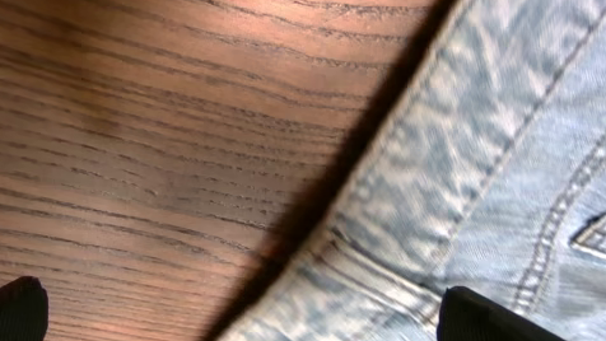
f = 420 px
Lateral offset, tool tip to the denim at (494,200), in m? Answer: 0.094 metres right
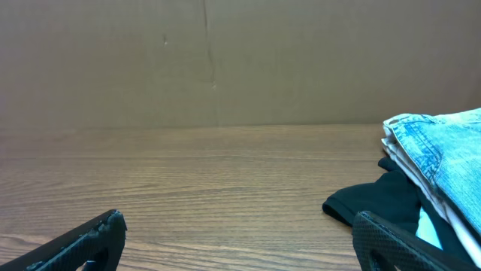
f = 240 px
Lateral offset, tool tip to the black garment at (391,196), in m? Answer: 0.216 metres right
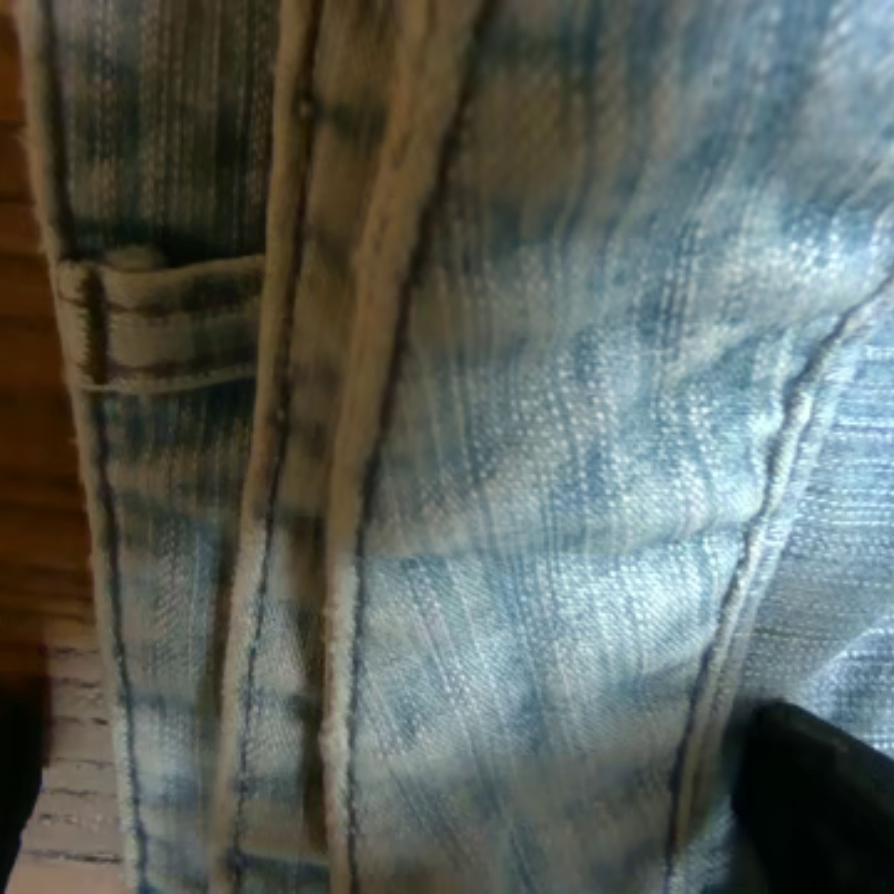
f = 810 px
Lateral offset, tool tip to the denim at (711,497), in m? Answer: 0.034 metres right
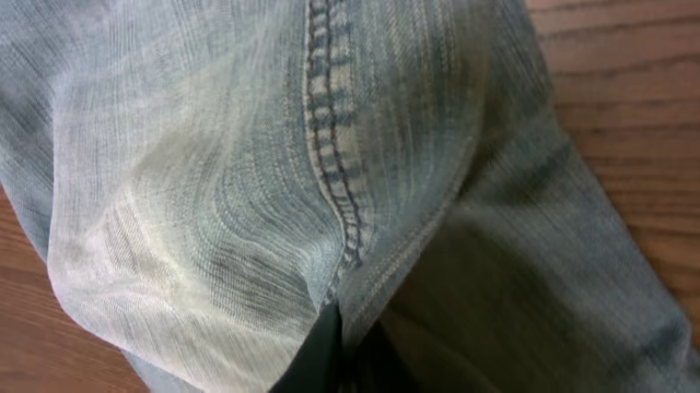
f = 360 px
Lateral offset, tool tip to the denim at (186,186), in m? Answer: 0.067 metres left
